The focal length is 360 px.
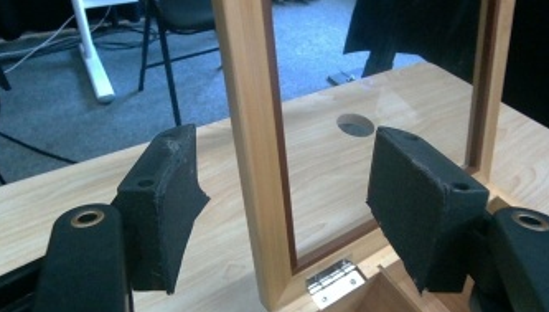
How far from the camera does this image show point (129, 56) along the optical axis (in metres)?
1.675

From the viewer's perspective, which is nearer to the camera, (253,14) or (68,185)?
(253,14)

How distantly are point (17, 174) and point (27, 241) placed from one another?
1012 mm

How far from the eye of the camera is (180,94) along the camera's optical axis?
1.469m

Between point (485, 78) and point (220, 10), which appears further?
point (485, 78)

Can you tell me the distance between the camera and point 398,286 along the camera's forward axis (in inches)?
9.37

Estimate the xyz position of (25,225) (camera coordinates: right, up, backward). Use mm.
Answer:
(-230, -64, -317)

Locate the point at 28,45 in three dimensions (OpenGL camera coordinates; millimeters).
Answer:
(-1196, 538, -1642)

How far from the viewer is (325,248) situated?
230 mm

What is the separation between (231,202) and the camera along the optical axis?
0.365m

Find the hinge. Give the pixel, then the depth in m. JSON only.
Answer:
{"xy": [332, 283], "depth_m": 0.236}

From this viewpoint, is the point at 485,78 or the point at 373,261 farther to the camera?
the point at 485,78

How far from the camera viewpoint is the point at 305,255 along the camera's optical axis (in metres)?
0.221

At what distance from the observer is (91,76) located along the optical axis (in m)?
1.454

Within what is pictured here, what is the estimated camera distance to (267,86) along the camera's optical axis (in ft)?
0.543

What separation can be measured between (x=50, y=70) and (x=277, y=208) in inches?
67.89

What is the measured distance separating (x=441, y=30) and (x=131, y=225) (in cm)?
25.1

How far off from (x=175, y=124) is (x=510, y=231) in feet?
4.499
